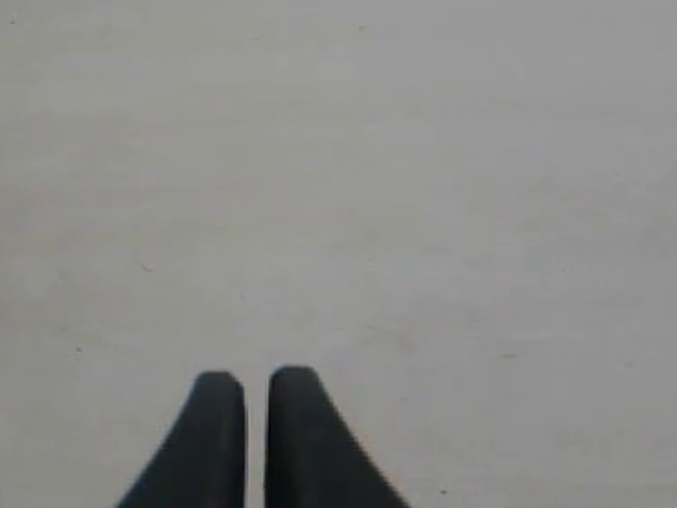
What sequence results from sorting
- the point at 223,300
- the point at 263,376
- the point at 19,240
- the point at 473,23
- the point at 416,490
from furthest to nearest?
the point at 473,23 > the point at 19,240 > the point at 223,300 > the point at 263,376 > the point at 416,490

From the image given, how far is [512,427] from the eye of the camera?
0.320m

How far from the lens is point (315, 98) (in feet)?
1.570

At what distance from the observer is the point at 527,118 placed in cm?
45.4

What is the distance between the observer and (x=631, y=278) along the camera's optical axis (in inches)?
14.57

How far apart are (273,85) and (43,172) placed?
0.132m

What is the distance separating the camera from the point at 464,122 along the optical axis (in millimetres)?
455

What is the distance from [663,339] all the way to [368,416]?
0.112 m

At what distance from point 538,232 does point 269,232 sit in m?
0.114

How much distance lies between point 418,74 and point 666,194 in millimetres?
147

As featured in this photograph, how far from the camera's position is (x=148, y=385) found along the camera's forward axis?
13.35 inches

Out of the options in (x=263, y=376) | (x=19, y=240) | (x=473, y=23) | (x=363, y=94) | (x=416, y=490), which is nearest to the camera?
(x=416, y=490)

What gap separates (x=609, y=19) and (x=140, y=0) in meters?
0.289

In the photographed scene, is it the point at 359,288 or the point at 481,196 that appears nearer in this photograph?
the point at 359,288

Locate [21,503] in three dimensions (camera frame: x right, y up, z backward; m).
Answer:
(-0.107, -0.084, -0.304)

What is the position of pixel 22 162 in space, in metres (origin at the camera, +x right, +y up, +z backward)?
(-0.161, 0.046, -0.449)

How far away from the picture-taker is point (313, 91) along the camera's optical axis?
1.590 feet

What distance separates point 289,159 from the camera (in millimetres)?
440

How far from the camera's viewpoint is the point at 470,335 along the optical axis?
13.79 inches

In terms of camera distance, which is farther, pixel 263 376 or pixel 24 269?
pixel 24 269

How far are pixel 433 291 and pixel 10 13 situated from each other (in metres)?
0.369

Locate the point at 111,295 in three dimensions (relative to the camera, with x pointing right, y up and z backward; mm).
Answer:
(-95, -18, -376)
